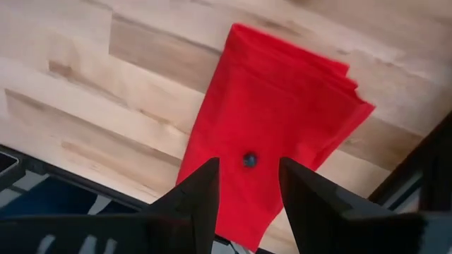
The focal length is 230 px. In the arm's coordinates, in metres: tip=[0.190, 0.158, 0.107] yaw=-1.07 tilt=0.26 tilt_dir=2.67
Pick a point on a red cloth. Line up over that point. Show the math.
Red cloth: pixel (284, 109)
Spot straight below the gripper: (269, 91)
Error right in the picture ≈ 0.015 m
Error up in the picture ≈ -0.014 m
Picture right, in the arm's axes = (cos(yaw), sin(yaw)) = (cos(-1.07), sin(-1.07)) = (0.480, -0.877)
Picture up, in the arm's axes = (-sin(yaw), cos(yaw)) = (0.877, 0.480)
Move = error right × picture right + error up × picture up = 0.015 × (0.480, -0.877) + (-0.014) × (0.877, 0.480) = (-0.005, -0.020) m
Goal = tip + move = (0.190, 0.158) + (-0.005, -0.020) = (0.185, 0.138) m
Length of the move = √((-0.005)² + (-0.020)²) = 0.021 m
Lined up before the move (within 0.02 m)? 0.021 ≥ 0.02, so no
